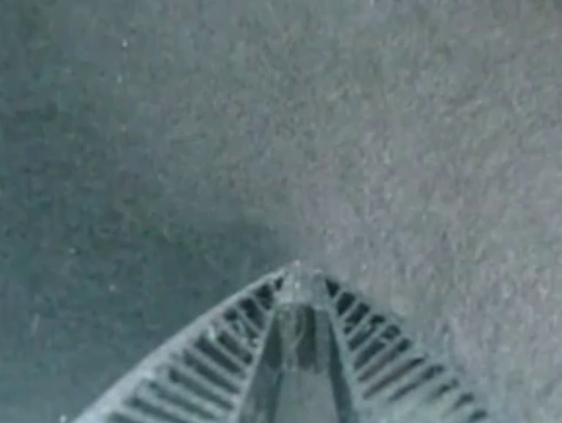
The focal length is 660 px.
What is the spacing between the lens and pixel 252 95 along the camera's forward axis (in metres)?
0.147

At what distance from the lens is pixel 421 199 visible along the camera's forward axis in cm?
14.0

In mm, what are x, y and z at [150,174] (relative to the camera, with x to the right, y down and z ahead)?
(-28, -8, 148)

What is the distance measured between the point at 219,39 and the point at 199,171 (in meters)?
0.030

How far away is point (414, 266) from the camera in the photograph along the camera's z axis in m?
0.139

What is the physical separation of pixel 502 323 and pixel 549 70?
56mm

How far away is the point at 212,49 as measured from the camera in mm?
149

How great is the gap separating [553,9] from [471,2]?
0.061 feet

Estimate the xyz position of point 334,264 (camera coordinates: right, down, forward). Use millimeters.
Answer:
(11, 11, 141)

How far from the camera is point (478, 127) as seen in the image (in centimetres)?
14.1

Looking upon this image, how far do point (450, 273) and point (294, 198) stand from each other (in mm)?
37

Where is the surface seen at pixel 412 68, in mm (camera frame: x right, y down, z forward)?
(29, -32, 144)

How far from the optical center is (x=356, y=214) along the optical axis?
0.142 m

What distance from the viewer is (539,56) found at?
0.141 meters

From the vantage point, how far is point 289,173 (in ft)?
0.473

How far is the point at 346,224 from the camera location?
0.465 feet
